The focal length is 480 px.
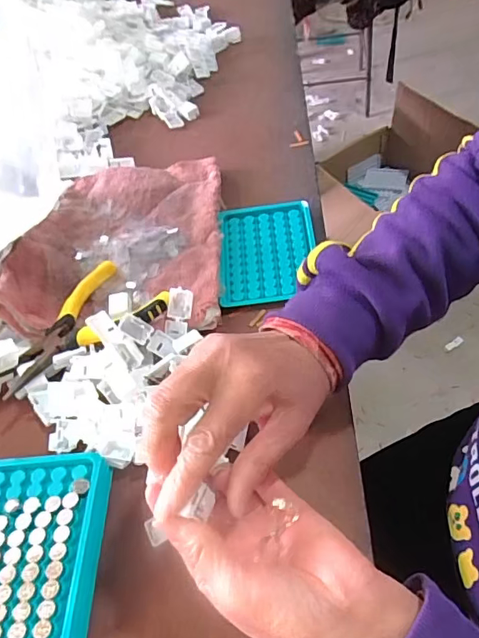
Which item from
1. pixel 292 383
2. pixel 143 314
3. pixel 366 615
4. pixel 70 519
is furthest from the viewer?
pixel 143 314

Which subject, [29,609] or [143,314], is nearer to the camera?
[29,609]

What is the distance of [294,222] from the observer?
51.2 centimetres

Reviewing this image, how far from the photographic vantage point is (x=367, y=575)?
8.79 inches

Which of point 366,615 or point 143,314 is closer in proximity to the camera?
point 366,615

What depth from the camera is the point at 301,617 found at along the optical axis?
0.21 meters

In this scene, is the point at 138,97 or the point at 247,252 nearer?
the point at 247,252

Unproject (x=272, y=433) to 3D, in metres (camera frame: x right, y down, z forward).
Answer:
(0.019, 0.064, 0.257)

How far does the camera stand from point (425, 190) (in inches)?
13.49

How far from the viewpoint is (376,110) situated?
76.71 inches

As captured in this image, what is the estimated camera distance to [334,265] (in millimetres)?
319

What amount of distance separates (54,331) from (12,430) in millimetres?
90

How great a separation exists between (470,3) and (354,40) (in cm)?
67.3

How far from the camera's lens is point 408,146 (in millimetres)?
1555

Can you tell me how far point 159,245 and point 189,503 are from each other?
12.65 inches

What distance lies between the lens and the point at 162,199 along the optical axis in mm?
559

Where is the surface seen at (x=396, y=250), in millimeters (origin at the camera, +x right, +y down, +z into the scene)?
(104, -43, 316)

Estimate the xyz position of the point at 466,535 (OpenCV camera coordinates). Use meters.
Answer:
(0.160, 0.153, 0.310)

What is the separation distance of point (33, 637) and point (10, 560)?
0.176ft

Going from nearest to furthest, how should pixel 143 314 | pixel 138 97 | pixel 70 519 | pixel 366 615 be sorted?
pixel 366 615, pixel 70 519, pixel 143 314, pixel 138 97

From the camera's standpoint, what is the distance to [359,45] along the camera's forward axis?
218.3 cm

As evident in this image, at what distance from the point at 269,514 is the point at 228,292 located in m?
0.24

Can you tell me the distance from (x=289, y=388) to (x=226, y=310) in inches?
8.09
